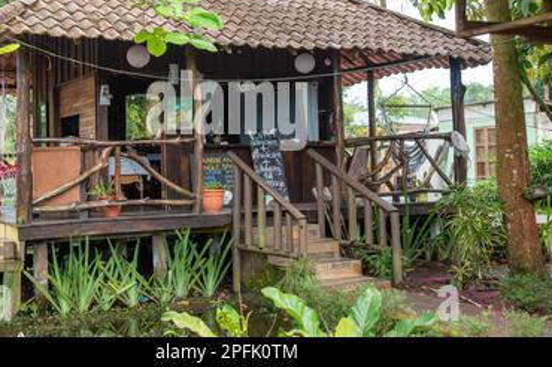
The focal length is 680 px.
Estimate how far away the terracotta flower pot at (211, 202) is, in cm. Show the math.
Edges: (213, 187), (213, 213)
Actual size: about 32.0 cm
Size in the image = 213 - 187 = 26 px
Depth = focal length * actual size / size in the image = 680 * 32.0 / 26 = 836.9 cm
